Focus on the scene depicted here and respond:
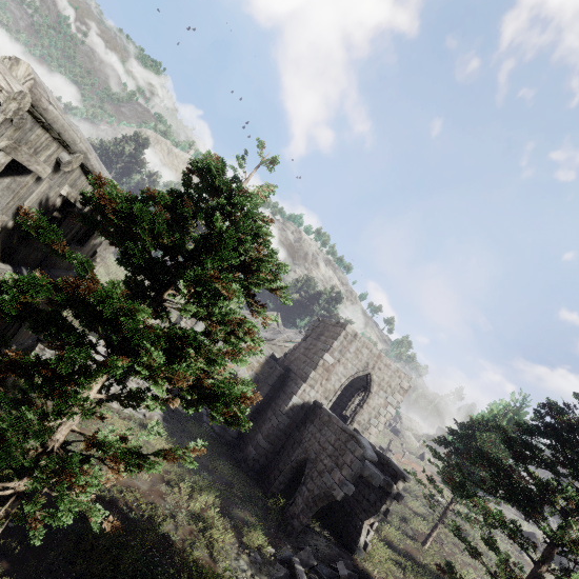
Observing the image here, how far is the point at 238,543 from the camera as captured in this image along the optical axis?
11.6m

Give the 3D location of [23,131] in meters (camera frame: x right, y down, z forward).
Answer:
(-3.90, -2.31, 5.01)

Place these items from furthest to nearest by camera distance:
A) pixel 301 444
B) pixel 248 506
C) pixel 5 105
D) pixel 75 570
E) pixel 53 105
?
pixel 301 444
pixel 248 506
pixel 75 570
pixel 53 105
pixel 5 105

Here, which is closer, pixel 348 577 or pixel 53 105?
pixel 53 105

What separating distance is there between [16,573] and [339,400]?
20.5m

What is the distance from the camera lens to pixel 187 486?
12732 mm

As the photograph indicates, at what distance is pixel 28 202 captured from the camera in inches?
247

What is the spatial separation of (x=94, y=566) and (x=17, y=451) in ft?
13.2

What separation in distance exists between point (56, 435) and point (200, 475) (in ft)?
32.5

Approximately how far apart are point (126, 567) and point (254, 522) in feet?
20.1

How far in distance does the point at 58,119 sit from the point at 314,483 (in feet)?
48.8

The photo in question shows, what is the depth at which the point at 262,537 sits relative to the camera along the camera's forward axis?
12.2 metres

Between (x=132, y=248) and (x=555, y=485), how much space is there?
11978mm

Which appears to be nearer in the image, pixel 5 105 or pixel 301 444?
pixel 5 105

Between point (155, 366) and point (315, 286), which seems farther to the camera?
point (315, 286)

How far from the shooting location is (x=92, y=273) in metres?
6.34

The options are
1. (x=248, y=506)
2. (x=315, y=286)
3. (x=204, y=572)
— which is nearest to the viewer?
(x=204, y=572)

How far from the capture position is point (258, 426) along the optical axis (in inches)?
762

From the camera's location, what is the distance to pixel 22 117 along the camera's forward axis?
15.6 ft

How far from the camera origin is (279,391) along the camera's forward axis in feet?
66.9

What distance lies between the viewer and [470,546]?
10.9 meters

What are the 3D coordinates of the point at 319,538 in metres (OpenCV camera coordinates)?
(1.28, 10.69, 13.92)

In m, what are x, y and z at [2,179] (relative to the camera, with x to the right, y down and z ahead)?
(-4.74, -1.80, 5.60)
